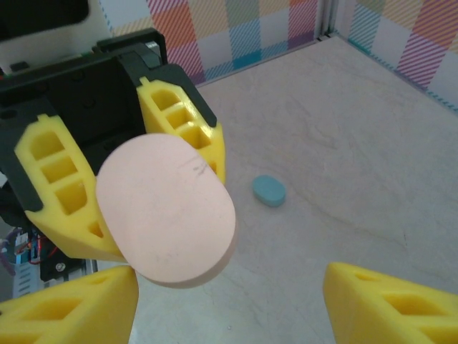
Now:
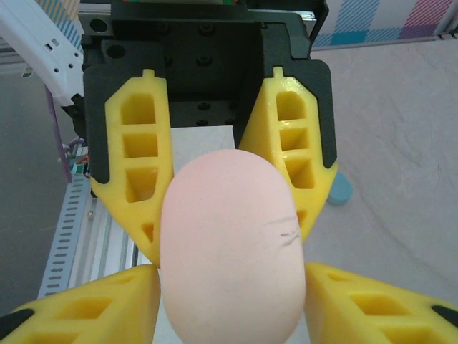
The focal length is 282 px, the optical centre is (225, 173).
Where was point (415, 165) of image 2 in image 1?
[331, 149]
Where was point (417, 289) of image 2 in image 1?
[365, 255]
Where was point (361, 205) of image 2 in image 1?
[297, 199]
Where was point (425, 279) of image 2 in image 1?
[369, 243]
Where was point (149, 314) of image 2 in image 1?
on the gripper
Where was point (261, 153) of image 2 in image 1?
hidden
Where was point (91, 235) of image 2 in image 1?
hidden
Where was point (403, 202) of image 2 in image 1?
[332, 183]
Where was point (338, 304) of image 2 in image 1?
on the gripper
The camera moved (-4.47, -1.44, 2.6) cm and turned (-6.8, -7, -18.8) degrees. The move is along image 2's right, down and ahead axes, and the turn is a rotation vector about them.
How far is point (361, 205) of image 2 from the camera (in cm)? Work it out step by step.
Same point in image 1: (297, 199)
Lens distortion: small
Without the rotation = (297, 199) rotated by (6.8, 7, 18.8) degrees = (326, 195)
Shift in x = 326 − 361 = -35 px
Pixels from centre = 326 − 225 = 101 px
Depth = (focal length × move right − pixels from centre × move ahead) / shift = (282 × (-4.47) − 101 × 2.6) / (-35) = (-1260.54 − 262.6) / (-35) = -1523.14 / (-35) = 43.5 cm
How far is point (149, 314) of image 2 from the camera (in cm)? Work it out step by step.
Same point in image 1: it moves with the camera, so can't triangulate
Depth ≈ 8.2 cm
